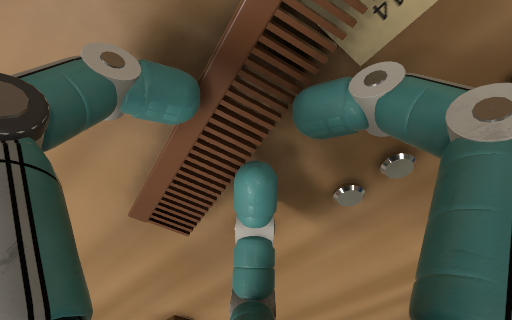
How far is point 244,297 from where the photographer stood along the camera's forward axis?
13.3 cm

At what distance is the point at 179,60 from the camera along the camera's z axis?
0.398 ft

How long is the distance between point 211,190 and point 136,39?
69mm

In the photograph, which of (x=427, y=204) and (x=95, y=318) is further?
(x=95, y=318)

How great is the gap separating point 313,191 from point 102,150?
4.04 inches

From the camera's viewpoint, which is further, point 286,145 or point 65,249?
point 286,145

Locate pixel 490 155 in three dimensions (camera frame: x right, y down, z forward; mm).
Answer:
(44, -1, 63)

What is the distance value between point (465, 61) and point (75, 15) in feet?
0.45

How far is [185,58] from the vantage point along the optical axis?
0.12 meters

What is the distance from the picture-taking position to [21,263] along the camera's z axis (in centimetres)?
5.1

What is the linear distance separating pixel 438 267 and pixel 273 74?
77 mm

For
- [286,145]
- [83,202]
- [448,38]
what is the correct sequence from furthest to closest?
[83,202], [286,145], [448,38]

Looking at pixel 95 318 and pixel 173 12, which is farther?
pixel 95 318

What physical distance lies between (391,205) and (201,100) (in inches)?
4.70

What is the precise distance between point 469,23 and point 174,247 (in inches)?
7.23

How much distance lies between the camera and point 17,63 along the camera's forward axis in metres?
0.12

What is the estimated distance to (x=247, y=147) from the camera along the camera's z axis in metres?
0.13

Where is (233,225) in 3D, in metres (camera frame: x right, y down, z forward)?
(-0.013, 0.037, 0.192)

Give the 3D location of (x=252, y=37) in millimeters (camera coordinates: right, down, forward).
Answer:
(-1, -37, 103)

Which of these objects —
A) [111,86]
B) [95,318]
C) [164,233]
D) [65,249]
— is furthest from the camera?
[95,318]

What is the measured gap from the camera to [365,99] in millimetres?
95

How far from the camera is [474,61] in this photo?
4.82 inches

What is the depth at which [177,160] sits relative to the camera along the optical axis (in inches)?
5.45
